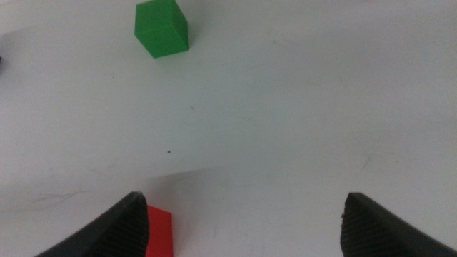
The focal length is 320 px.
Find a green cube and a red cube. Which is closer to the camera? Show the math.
Green cube: pixel (162, 28), depth ≈ 39.1 cm
Red cube: pixel (158, 233), depth ≈ 31.0 cm
Compare the depths: 31.0 < 39.1
Closer to the camera: red cube
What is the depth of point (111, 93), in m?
0.440
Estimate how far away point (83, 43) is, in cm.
50.0
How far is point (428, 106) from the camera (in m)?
0.313
